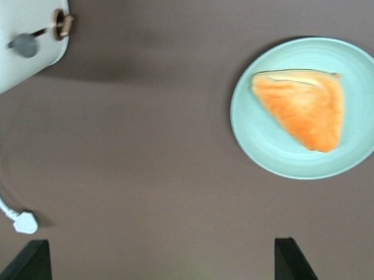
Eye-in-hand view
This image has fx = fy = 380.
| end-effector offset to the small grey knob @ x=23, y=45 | left by 0.152 metres, up by 0.083 metres, forward by 0.221 metres |
